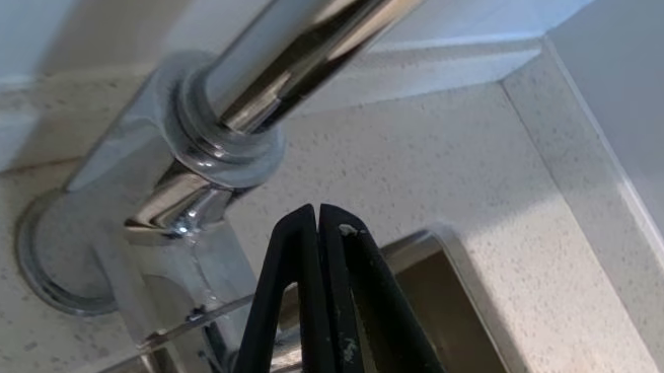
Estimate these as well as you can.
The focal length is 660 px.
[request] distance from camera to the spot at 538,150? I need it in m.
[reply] The camera is 0.556 meters from the spot at 538,150.
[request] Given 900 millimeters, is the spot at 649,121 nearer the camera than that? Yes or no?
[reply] Yes.
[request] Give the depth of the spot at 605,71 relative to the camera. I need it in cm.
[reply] About 52.6 centimeters from the camera.
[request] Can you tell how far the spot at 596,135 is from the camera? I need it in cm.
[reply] 53.2 centimeters from the camera.
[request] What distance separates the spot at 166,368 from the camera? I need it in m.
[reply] I'd estimate 0.188 meters.
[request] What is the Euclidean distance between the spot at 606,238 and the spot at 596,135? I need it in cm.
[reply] About 8.1 centimeters apart.
